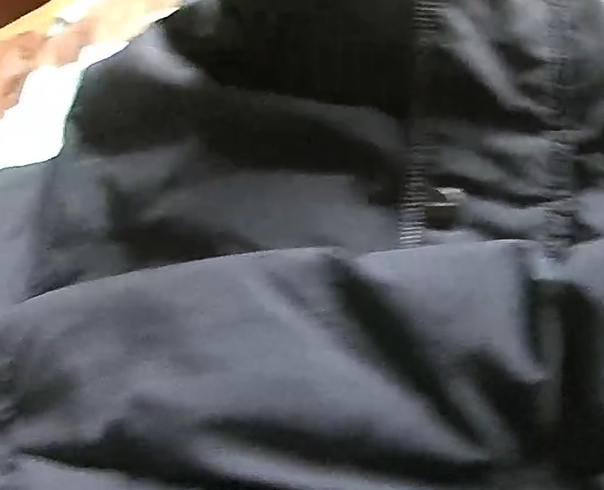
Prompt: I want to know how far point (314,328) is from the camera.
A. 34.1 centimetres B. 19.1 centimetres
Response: B

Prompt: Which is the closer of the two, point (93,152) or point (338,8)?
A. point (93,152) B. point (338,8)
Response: B

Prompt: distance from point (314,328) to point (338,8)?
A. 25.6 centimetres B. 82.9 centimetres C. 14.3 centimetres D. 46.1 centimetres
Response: C

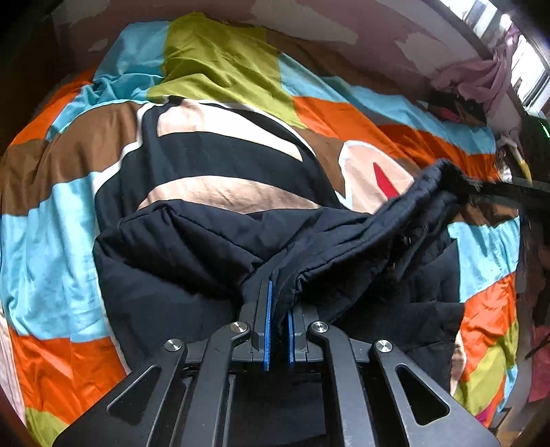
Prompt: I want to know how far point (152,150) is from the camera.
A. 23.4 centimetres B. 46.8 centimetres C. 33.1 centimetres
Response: A

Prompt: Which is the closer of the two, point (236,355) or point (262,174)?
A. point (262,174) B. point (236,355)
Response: B

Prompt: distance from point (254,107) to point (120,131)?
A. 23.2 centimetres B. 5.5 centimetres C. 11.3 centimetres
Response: A

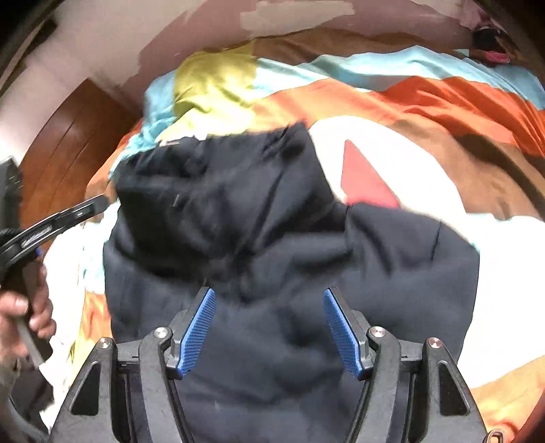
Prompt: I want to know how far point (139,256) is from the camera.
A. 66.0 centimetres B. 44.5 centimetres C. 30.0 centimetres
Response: C

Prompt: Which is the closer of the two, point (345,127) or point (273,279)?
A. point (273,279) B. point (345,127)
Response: A

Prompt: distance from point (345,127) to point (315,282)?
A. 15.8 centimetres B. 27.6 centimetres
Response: B

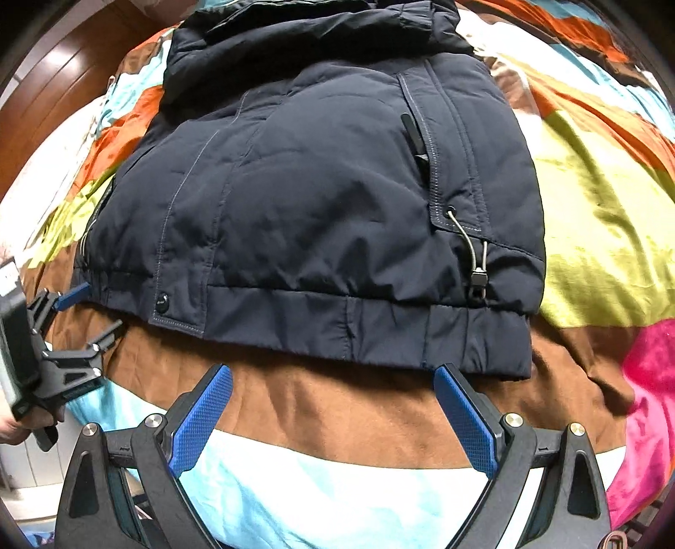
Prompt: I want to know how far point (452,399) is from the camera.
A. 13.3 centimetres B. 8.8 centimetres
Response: B

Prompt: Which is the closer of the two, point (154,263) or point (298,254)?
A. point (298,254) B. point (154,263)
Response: A

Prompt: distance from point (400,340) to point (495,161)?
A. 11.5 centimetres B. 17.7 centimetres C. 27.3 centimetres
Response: B

